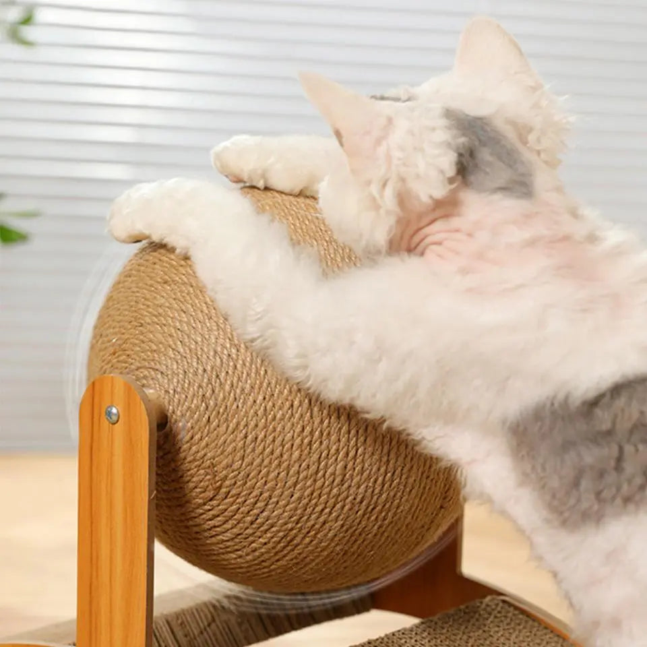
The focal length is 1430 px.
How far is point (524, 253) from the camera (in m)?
0.573
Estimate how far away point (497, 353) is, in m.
0.559
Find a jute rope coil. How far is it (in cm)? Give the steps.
Position in the image: (263, 440)
Edge pixels: (123, 270), (377, 575)
Size in pixels = √((377 − 123)² + (575 − 270)²) = 397 px
True size ≈ 16.5 cm
Distance from the camera = focal length × true size / size in pixels = 1430 × 16.5 / 397 = 59.4 cm
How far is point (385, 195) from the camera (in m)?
0.574
